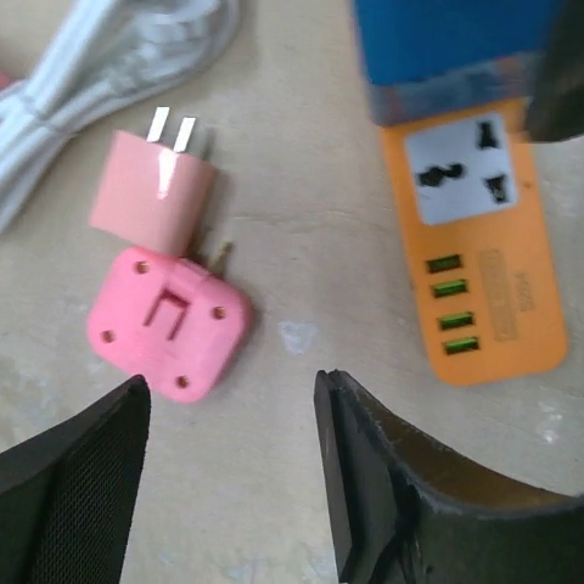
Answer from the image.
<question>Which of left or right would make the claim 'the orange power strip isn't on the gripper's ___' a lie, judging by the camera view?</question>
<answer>Right</answer>
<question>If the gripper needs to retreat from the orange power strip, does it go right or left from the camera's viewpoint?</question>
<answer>Left</answer>
